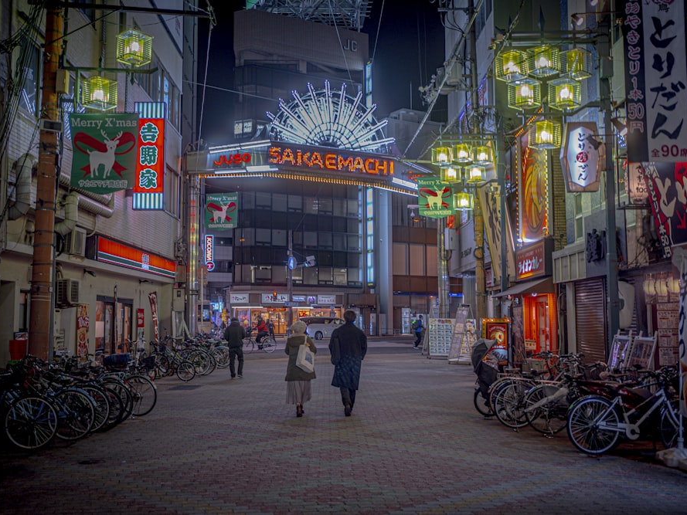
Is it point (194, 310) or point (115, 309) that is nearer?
point (115, 309)

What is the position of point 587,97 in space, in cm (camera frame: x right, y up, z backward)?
(689, 452, -1902)

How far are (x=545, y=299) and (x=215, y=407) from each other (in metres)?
13.2

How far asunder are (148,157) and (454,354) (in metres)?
14.2

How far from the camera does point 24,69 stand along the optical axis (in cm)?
1445

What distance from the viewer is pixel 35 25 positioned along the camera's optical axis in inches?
589

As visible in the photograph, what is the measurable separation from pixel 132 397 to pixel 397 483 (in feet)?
20.6

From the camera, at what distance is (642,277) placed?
15.1 m

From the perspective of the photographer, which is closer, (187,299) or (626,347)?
(626,347)

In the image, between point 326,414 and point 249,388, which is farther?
point 249,388

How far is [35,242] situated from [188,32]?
28314 mm

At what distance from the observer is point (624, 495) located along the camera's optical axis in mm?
6949

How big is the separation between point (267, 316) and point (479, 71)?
33.0 meters

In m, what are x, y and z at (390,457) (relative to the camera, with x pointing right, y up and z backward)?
(0.61, -2.61, -8.76)

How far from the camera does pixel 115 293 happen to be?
22.4 metres

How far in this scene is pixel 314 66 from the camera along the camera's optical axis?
6634 centimetres

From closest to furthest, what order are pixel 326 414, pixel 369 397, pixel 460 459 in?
pixel 460 459
pixel 326 414
pixel 369 397

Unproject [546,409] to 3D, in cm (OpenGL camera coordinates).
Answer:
(331, -248, -1096)

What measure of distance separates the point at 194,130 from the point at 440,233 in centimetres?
1493

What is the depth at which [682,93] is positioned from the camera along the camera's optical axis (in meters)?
9.96

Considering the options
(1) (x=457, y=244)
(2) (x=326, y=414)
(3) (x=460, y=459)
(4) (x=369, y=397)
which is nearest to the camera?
(3) (x=460, y=459)

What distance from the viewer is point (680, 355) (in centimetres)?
869

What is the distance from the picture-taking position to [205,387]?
59.4ft
